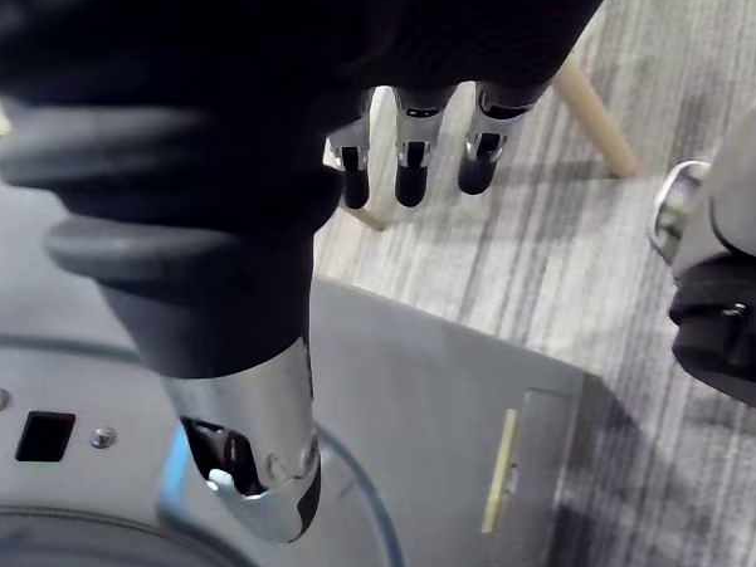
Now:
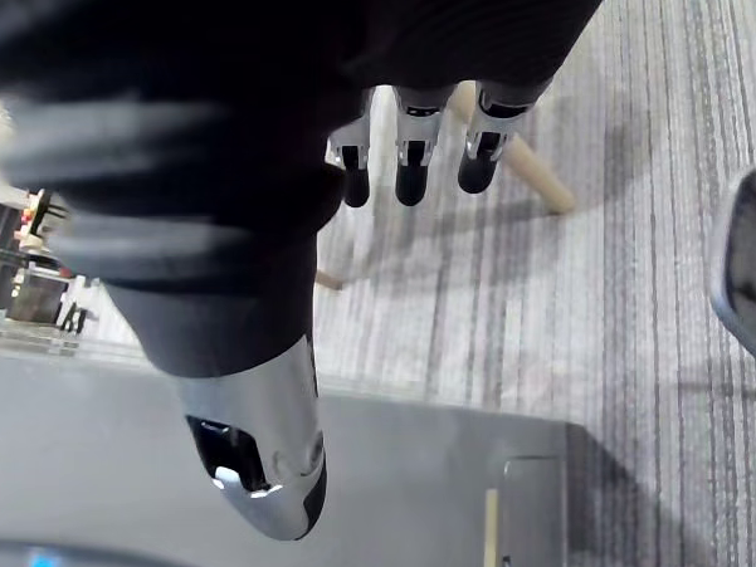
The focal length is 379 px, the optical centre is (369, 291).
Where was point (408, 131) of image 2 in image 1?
on the gripper
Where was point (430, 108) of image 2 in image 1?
on the gripper
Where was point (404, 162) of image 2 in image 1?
on the gripper
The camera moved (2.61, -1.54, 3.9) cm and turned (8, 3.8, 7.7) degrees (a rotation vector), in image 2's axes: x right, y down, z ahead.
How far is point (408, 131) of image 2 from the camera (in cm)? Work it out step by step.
Match in image 1: it moves with the camera, so can't triangulate
Depth by eye: about 15.5 cm
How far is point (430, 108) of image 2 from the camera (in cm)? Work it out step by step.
Match in image 1: it moves with the camera, so can't triangulate
Depth by eye: about 13.4 cm
